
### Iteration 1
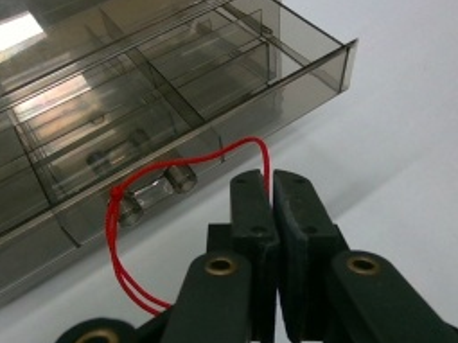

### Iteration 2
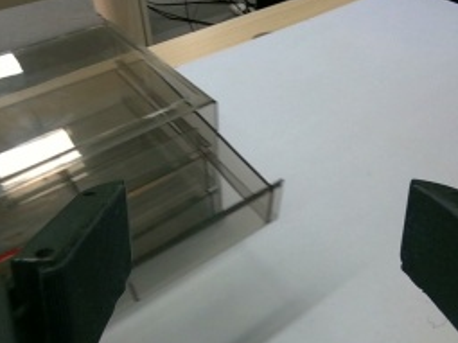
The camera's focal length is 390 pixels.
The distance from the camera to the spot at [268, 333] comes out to 22.8cm.
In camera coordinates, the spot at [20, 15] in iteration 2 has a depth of 204.2cm.
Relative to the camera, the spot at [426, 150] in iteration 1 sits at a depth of 26.1cm.
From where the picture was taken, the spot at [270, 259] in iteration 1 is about 7.8cm away.
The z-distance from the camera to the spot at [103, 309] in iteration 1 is 21.5cm.
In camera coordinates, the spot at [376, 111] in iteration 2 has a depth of 37.9cm.
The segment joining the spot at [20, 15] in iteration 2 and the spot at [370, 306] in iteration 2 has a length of 232.9cm.
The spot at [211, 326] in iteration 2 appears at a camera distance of 23.2cm.
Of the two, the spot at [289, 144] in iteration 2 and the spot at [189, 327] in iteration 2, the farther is the spot at [289, 144] in iteration 2.
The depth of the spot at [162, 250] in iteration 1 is 23.3cm.
